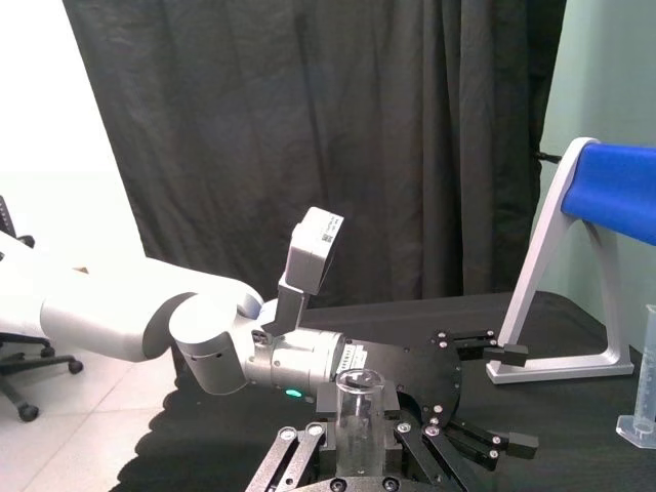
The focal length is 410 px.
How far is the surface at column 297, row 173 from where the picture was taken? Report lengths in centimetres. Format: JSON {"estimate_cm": 116.9}
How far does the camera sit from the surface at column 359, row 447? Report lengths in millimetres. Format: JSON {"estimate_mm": 141}
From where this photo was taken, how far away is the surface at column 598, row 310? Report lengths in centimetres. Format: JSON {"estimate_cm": 103.4}
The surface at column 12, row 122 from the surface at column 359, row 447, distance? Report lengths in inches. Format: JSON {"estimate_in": 103.2}
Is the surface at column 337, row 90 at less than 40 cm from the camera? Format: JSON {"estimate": false}
